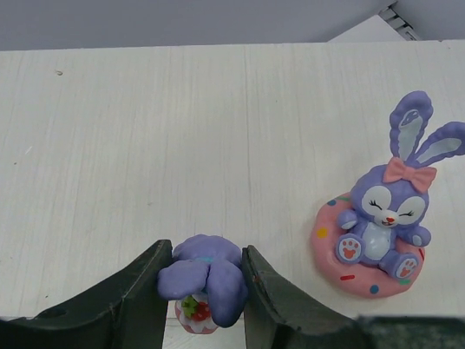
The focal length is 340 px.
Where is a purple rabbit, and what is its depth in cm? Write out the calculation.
Location: (389, 200)
Edge pixels: (363, 263), (437, 129)
Span in the image = sqrt((437 - 363)^2 + (263 - 129)^2) = 153 px
Actual span: about 7.3 cm
Depth = focal length * actual span / span in the image = 340 * 7.3 / 153 = 16.2 cm
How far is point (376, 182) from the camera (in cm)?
16.4
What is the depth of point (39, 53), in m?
0.261
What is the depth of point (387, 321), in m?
0.033
